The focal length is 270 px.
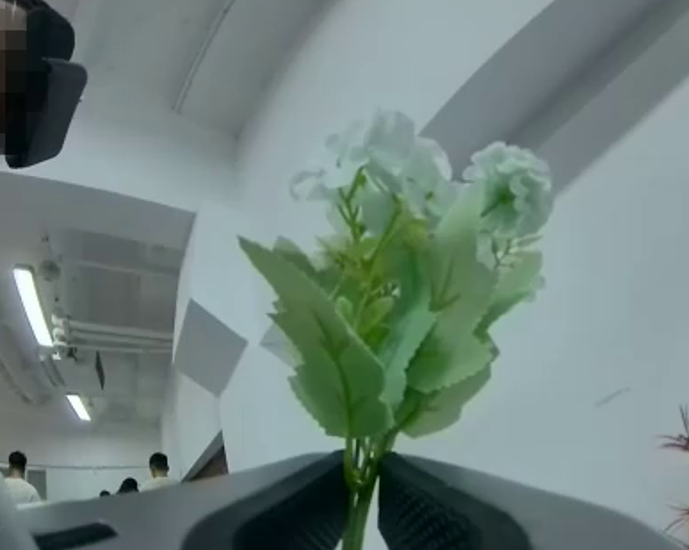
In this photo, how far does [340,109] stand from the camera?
2.065 ft

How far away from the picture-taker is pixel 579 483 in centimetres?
21.4

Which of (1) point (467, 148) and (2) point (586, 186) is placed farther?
(1) point (467, 148)

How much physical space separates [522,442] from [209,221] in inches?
42.26

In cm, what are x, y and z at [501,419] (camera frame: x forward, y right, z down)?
(33.2, 24.0, 21.5)

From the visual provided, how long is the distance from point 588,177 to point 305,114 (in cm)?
79.2

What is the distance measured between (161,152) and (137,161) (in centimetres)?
16.5

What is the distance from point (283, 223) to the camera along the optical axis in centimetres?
72.8

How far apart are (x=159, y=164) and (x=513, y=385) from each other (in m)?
1.526

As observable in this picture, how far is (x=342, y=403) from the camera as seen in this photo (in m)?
0.093

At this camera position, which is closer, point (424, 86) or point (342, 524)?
point (342, 524)

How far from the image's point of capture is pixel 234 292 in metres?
0.768

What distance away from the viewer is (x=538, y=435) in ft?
0.925

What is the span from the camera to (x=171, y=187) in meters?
1.071

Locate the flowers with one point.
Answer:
(408, 280)

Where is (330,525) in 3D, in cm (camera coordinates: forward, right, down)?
(7.3, -0.7, 9.1)

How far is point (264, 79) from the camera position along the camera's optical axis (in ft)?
5.100

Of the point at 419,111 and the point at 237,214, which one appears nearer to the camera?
the point at 419,111
